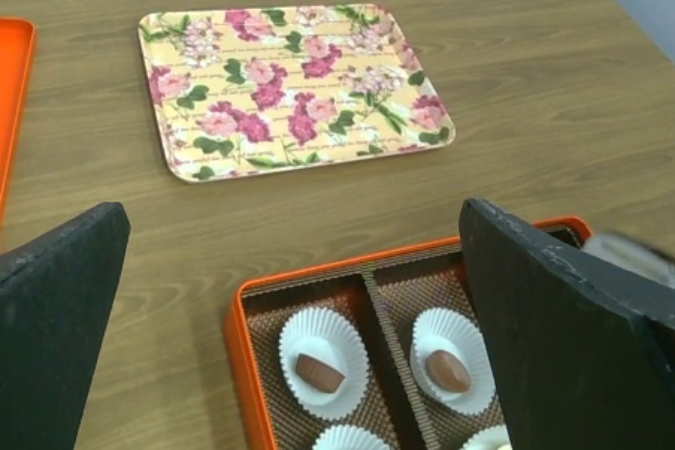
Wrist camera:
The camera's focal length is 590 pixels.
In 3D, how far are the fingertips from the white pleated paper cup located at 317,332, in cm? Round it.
32 centimetres

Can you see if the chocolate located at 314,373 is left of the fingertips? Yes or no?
no

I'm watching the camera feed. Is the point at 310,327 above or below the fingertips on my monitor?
below

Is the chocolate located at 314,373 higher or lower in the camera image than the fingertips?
lower

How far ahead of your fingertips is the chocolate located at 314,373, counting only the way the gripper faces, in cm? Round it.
6 centimetres

